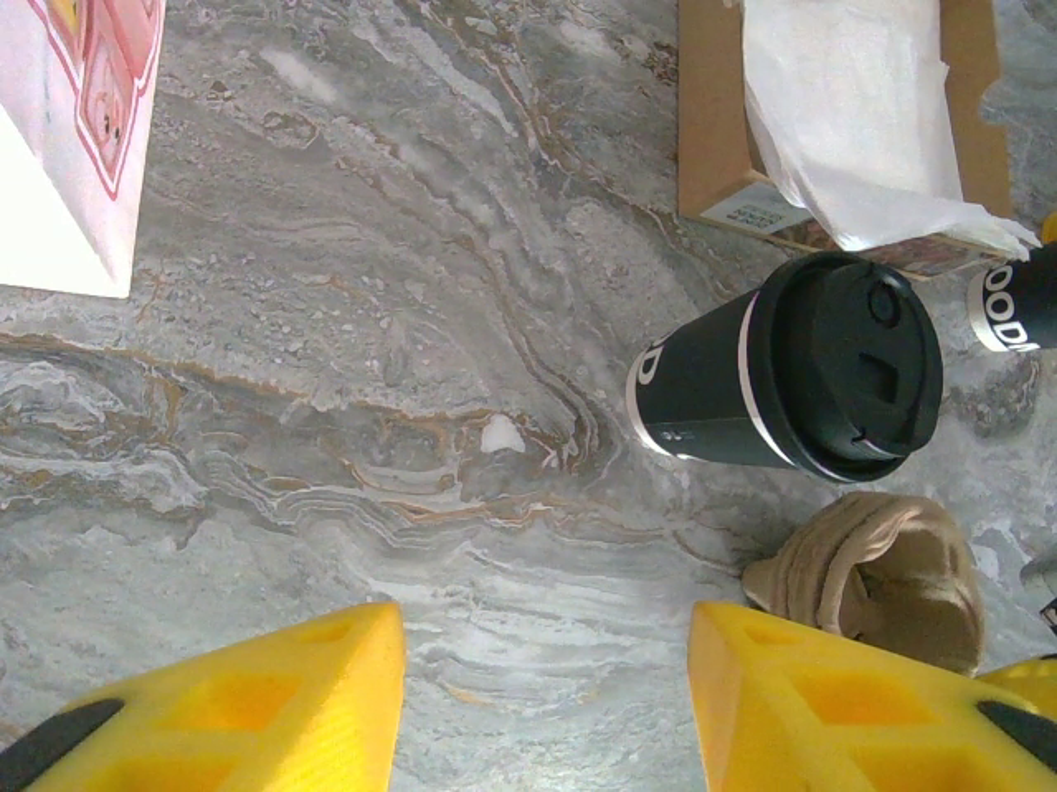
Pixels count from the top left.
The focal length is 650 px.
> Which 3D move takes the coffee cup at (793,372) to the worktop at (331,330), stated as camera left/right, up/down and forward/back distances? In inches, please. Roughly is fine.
left 7 in, up 1 in, forward 2 in
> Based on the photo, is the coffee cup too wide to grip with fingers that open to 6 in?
no
